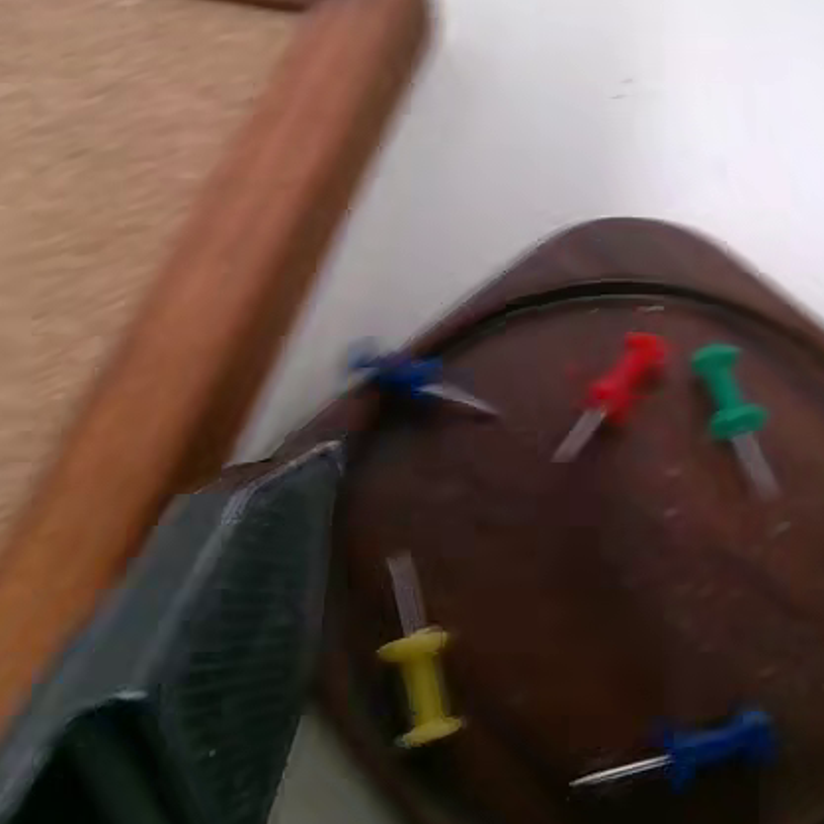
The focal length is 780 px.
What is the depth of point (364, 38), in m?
0.15
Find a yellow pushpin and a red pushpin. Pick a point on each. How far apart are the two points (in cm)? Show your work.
Yellow pushpin: at (415, 653), depth ≈ 10.2 cm
Red pushpin: at (613, 392), depth ≈ 12.3 cm
Offset across the image ≈ 4.5 cm
Depth offset = 12.3 - 10.2 = 2.1 cm
Distance = sqrt(offset across the image^2 + depth offset^2) = sqrt(4.5^2 + 2.1^2) = 5.0 cm
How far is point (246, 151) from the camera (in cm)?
13.8
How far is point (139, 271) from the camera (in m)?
0.13
